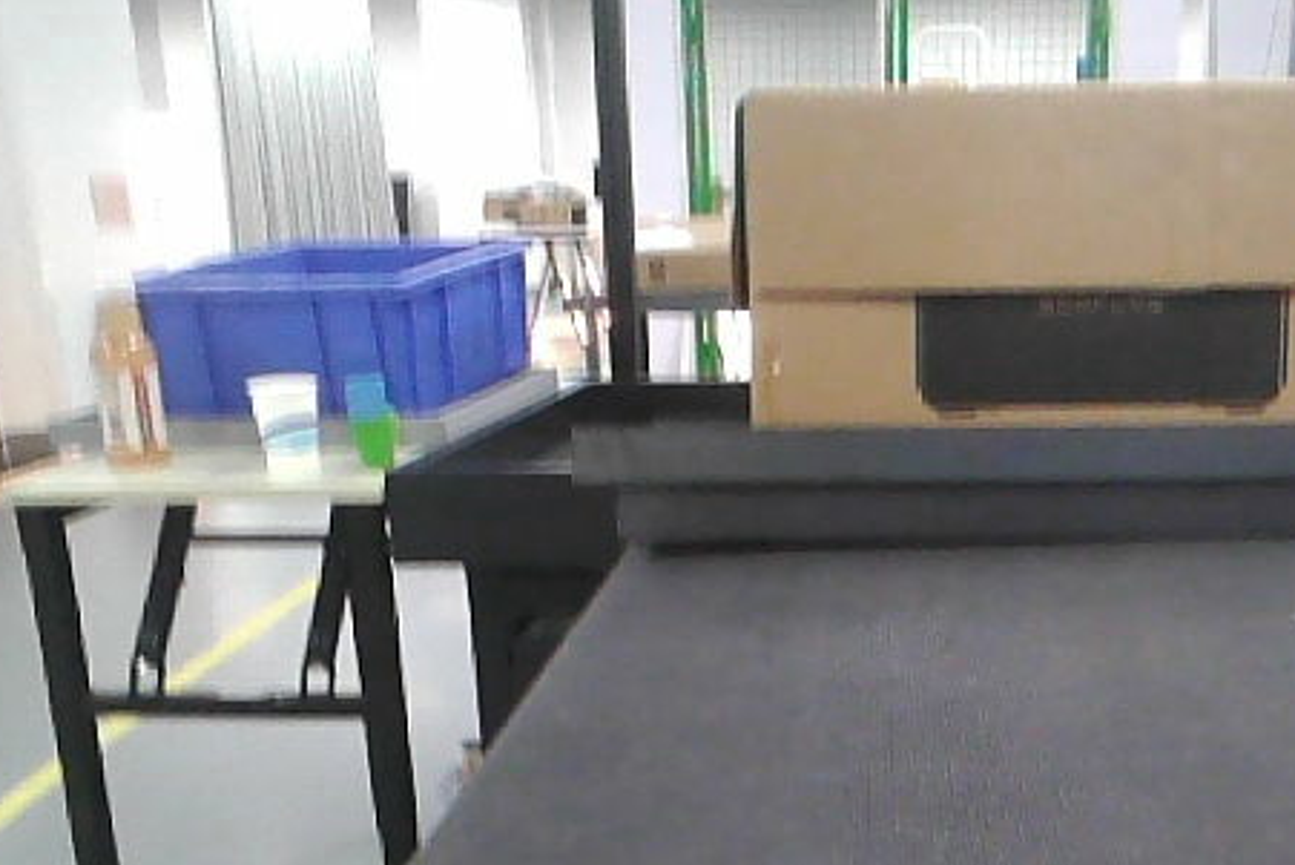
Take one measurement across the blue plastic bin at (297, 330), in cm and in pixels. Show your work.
True size ≈ 43.4 cm
Edge pixels: (151, 333), (527, 326)
Size in pixels = √((527 − 151)² + (333 − 326)²) = 376 px
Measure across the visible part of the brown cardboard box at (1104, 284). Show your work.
True size ≈ 21.0 cm
Edge pixels: (1100, 87), (1107, 421)
Size in pixels = √((1107 − 1100)² + (421 − 87)²) = 334 px
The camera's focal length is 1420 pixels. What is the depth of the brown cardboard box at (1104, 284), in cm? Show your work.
Distance = focal length × true size ÷ size in pixels = 1420 × 21.0 ÷ 334 = 89.3 cm
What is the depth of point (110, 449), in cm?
139.2
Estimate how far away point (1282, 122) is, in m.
0.89
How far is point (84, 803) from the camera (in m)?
1.41
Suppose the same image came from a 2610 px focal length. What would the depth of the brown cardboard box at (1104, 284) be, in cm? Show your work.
Distance = focal length × true size ÷ size in pixels = 2610 × 21.0 ÷ 334 = 164.1 cm
